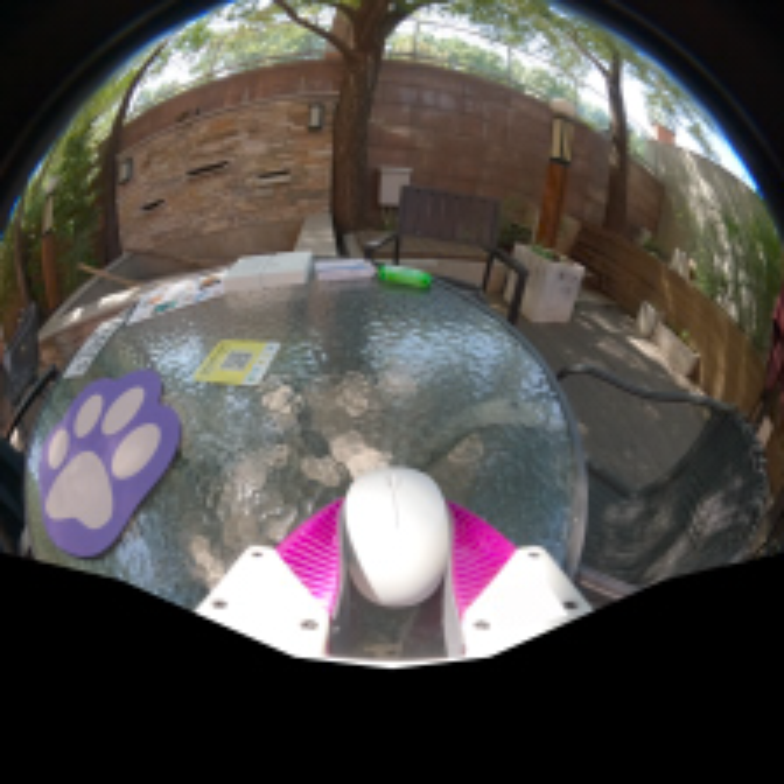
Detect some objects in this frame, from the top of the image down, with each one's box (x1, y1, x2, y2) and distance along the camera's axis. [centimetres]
- white electrical box: [378, 168, 413, 206], 260.2 cm
- black patio chair: [364, 186, 528, 326], 123.7 cm
- white box: [504, 245, 584, 322], 192.5 cm
- white box: [224, 252, 312, 290], 48.3 cm
- green bottle: [378, 266, 430, 287], 50.1 cm
- white planter: [637, 301, 662, 340], 227.0 cm
- yellow QR code card: [196, 340, 280, 385], 32.1 cm

